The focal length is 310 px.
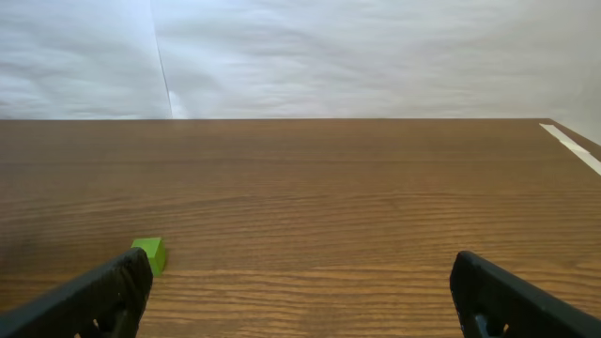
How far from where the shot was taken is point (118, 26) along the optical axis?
0.530 meters

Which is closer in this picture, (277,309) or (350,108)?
(277,309)

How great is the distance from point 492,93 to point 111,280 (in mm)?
721

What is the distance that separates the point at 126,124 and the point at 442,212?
0.575 metres

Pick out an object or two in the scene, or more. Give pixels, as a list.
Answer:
- green cube (151,253)

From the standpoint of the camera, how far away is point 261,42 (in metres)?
0.552

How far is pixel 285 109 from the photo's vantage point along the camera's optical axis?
0.621 meters

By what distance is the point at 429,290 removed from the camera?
291mm

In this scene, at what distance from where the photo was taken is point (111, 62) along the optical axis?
1.841 feet

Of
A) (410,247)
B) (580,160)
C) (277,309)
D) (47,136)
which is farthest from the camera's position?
(47,136)

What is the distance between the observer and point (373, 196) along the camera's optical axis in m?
0.413

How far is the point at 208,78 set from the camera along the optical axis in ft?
1.914

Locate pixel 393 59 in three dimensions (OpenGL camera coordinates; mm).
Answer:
(178, 212, -576)

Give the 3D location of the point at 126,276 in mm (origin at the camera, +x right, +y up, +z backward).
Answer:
(-48, -29, -85)

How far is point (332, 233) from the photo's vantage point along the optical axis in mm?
353

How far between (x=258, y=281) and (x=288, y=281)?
29 mm

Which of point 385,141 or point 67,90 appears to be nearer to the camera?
point 385,141

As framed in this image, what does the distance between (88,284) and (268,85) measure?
0.556 meters
